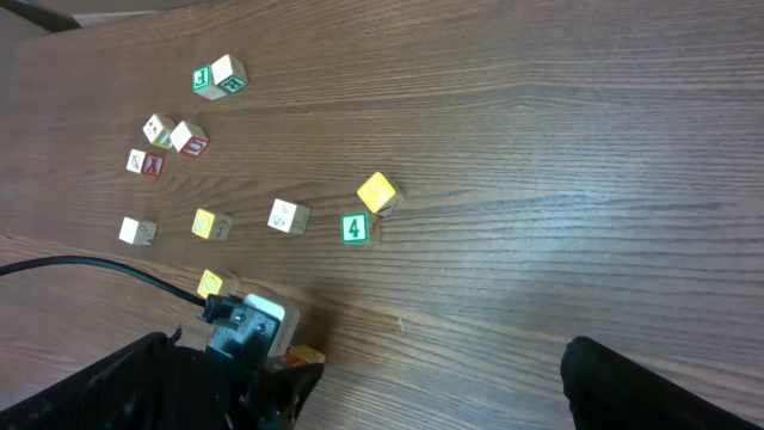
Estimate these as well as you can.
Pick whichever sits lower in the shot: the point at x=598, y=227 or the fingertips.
In the shot, the fingertips appear lower than the point at x=598, y=227.
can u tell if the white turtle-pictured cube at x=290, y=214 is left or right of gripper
Left!
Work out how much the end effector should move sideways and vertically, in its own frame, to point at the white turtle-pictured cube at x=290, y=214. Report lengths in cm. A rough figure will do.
It's 9 centimeters left and 10 centimeters down in the gripper's frame.
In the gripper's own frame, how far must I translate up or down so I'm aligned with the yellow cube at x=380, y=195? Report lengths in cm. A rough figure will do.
In the tool frame, the vertical correction needed to align with the yellow cube at x=380, y=195 is 7 centimeters down.
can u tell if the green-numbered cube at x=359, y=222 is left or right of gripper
Left!
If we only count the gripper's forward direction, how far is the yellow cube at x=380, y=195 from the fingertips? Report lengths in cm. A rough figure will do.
Approx. 27 centimeters.
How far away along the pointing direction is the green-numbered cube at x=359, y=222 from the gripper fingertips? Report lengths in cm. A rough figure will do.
I'd say 27 centimeters.
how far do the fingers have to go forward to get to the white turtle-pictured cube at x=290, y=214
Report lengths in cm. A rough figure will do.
About 30 centimeters along the axis.
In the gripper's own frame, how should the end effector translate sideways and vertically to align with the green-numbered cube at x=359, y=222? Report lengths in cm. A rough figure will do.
The alignment correction needed for the green-numbered cube at x=359, y=222 in the tool frame is 2 centimeters left and 9 centimeters down.
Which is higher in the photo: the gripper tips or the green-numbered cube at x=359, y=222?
In the photo, the green-numbered cube at x=359, y=222 appears higher than the gripper tips.
